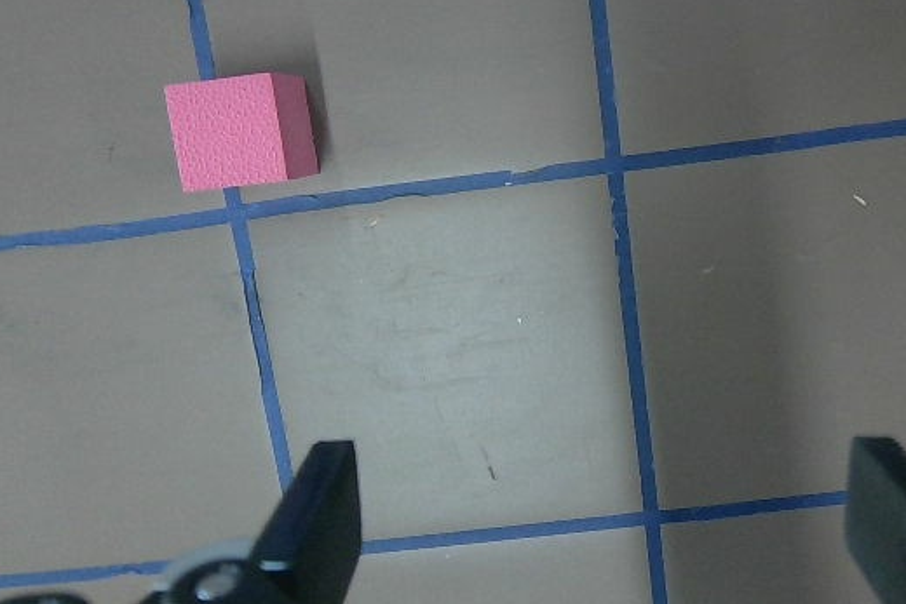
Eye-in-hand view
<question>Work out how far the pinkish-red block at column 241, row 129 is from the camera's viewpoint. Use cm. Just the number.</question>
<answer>44.3</answer>
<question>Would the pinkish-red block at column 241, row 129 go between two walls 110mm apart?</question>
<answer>yes</answer>
